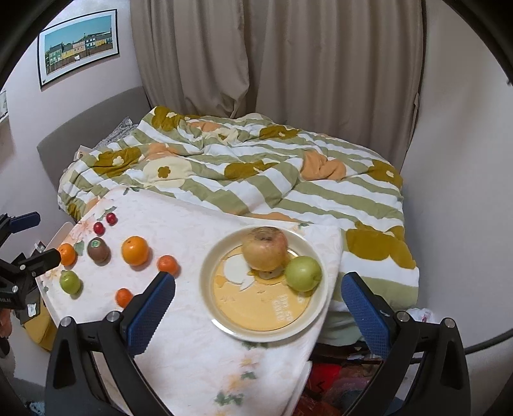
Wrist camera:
The true width of the yellow-red apple is 69 millimetres.
The Euclidean distance from the yellow-red apple at (265, 251) to the kiwi at (98, 250) measures 345 millimetres.
Looking at the kiwi and the plate, the camera sits closer to the plate.
